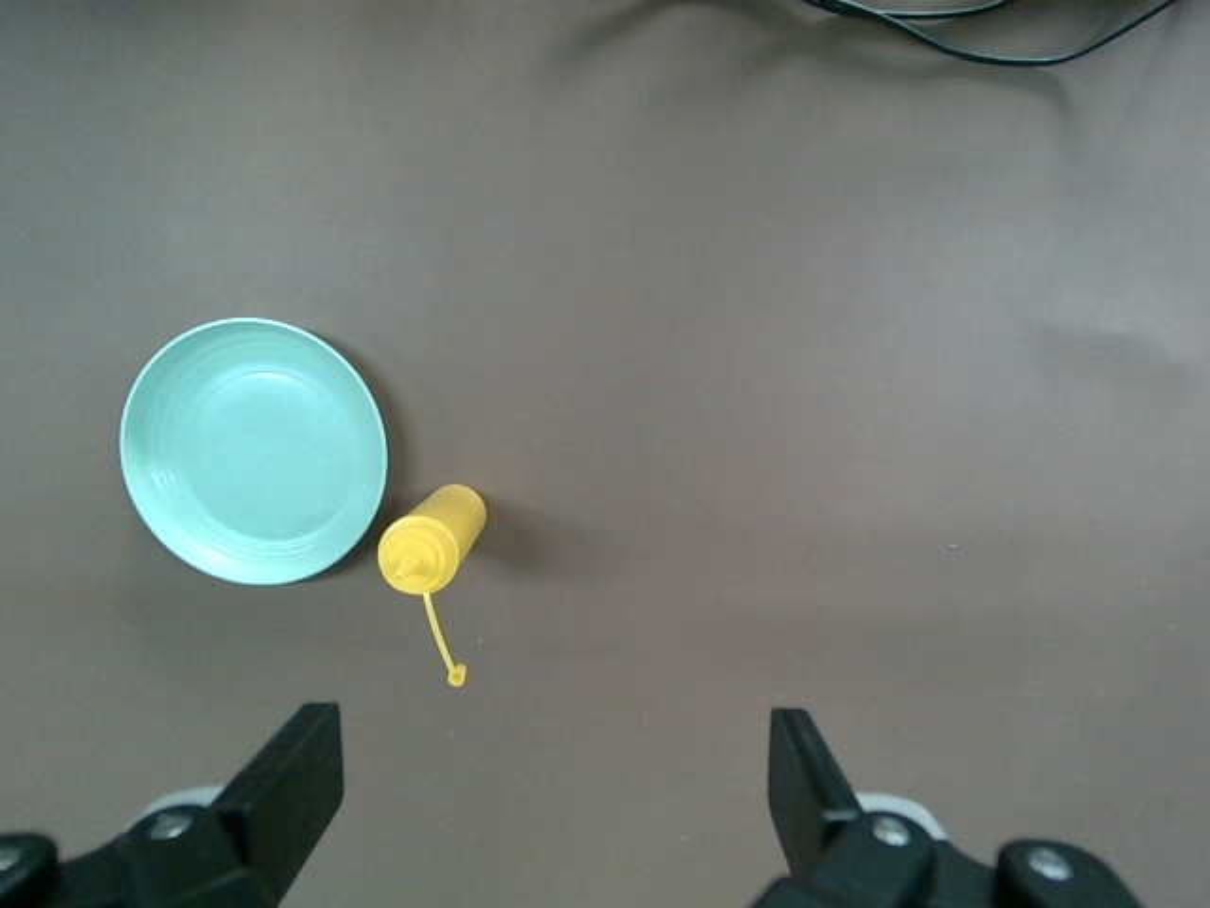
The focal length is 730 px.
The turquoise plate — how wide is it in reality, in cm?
Probably around 20 centimeters.
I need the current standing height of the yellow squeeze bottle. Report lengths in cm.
I'd say 15 centimeters.
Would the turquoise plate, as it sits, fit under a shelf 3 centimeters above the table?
Yes
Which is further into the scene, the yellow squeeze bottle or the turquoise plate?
It would be the turquoise plate.
